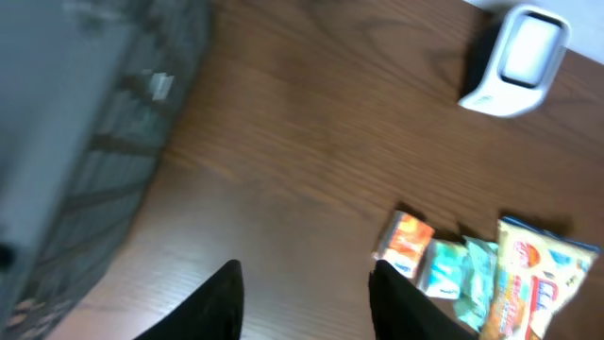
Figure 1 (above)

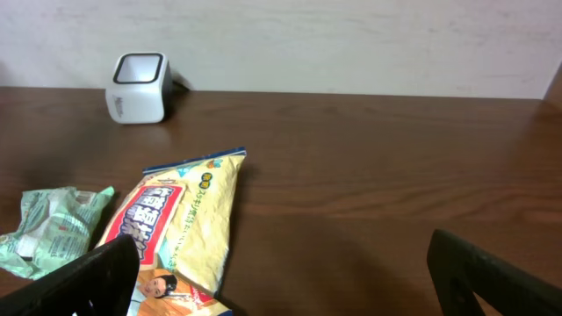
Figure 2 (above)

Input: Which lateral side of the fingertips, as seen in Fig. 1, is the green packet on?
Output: right
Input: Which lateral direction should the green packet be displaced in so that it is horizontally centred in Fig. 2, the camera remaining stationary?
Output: right
